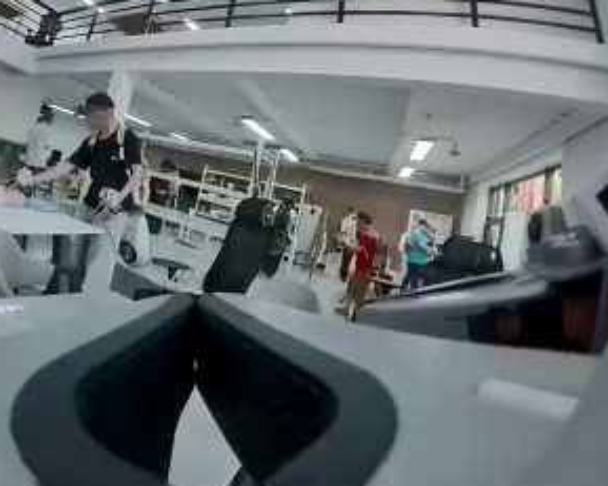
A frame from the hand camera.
larger camera distance pixel [293, 301] or pixel [400, 83] ... pixel [400, 83]
pixel [152, 72] camera range ... 313 cm
depth at pixel [432, 57] ... 254 cm
pixel [207, 45] depth estimate ... 280 cm
range to pixel [62, 47] ... 322 cm
